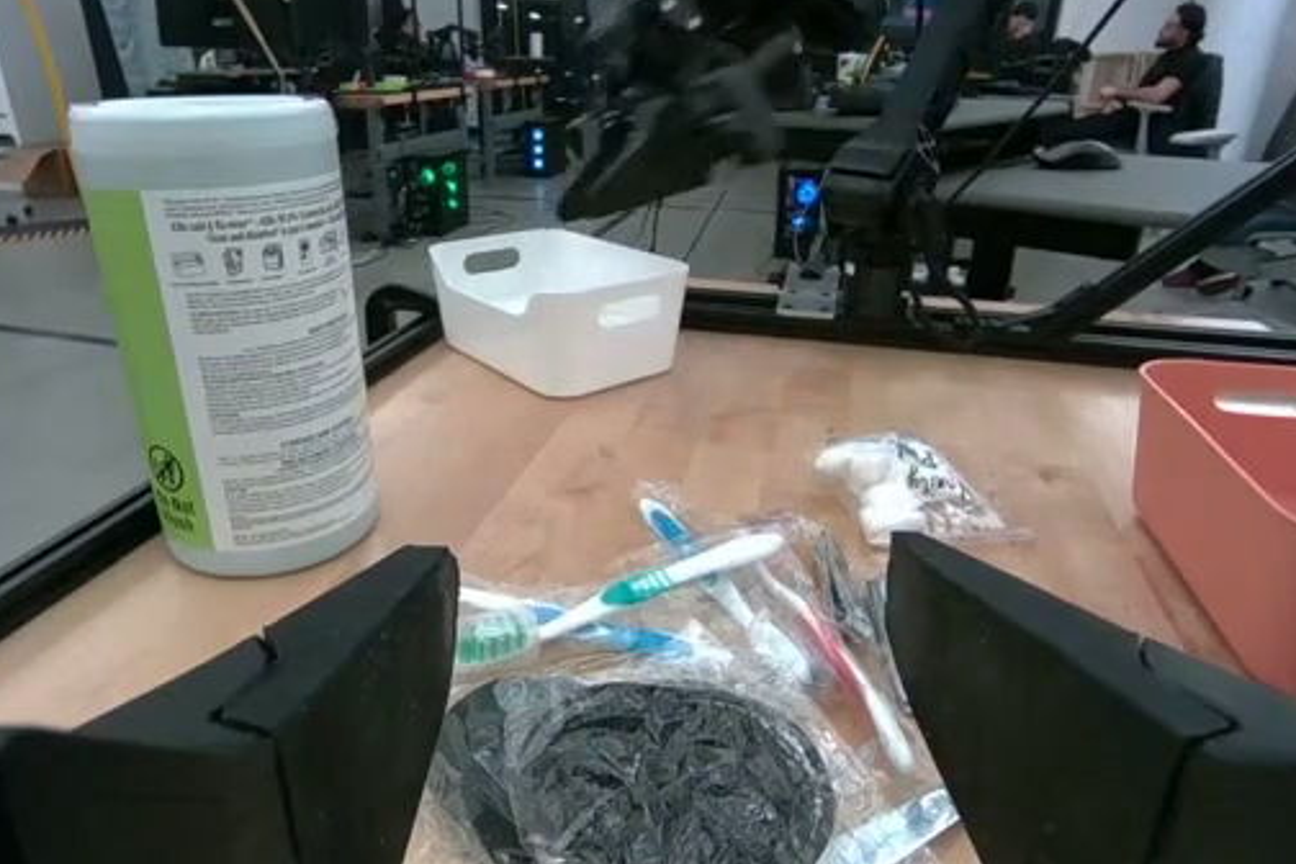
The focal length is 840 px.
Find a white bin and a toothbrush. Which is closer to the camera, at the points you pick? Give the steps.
White bin: pixel (561, 302), depth ≈ 57.3 cm
Toothbrush: pixel (772, 646), depth ≈ 33.2 cm
Depths: 33.2 < 57.3
Closer to the camera: toothbrush
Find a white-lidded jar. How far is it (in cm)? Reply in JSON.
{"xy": [207, 171], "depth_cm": 32.5}
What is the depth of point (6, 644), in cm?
35.5
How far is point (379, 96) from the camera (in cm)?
435.3
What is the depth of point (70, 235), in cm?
493.0
